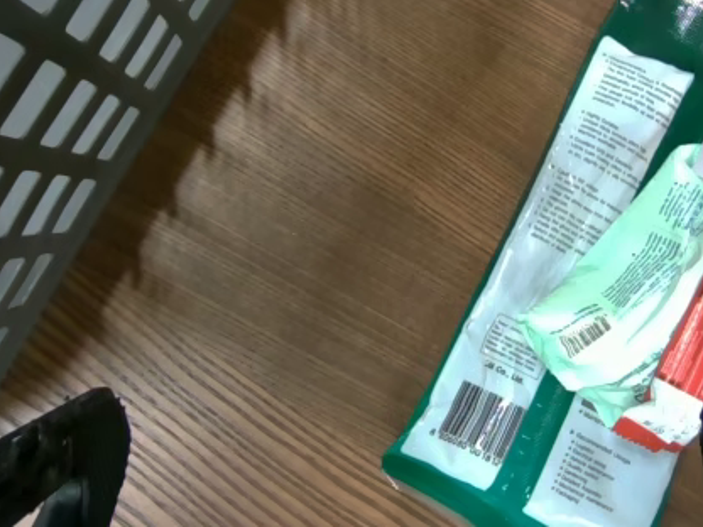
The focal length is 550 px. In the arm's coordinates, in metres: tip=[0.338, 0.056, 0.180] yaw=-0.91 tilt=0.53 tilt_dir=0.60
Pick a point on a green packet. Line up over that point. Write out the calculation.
Green packet: pixel (506, 451)
Going straight down, the gripper lands at: (401, 316)
Error right in the image: about 0.051 m
Error up in the image: about -0.064 m
Image right, in the arm's axes = (cos(yaw), sin(yaw)) = (cos(-0.91), sin(-0.91)) = (0.614, -0.790)
Image up, in the arm's axes = (-sin(yaw), cos(yaw)) = (0.790, 0.614)
Move = error right * image right + error up * image up = 0.051 * (0.614, -0.790) + (-0.064) * (0.790, 0.614) = (-0.019, -0.080) m
Goal = tip + move = (0.338, 0.056) + (-0.019, -0.080) = (0.319, -0.024) m
Length of the move = sqrt((-0.019)^2 + (-0.080)^2) = 0.082 m
Already lined up (within 0.02 m)? 0.082 >= 0.02, so no
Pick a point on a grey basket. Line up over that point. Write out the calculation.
Grey basket: pixel (48, 17)
Going straight down, the gripper lands at: (401, 316)
Error right in the image: about -0.112 m
Error up in the image: about 0.102 m
Image right, in the arm's axes = (cos(yaw), sin(yaw)) = (cos(-0.91), sin(-0.91)) = (0.614, -0.790)
Image up, in the arm's axes = (-sin(yaw), cos(yaw)) = (0.790, 0.614)
Move = error right * image right + error up * image up = -0.112 * (0.614, -0.790) + 0.102 * (0.790, 0.614) = (0.012, 0.151) m
Goal = tip + move = (0.338, 0.056) + (0.012, 0.151) = (0.350, 0.207) m
Length of the move = sqrt(0.012^2 + 0.151^2) = 0.151 m
Already lined up (within 0.02 m)? 0.151 >= 0.02, so no
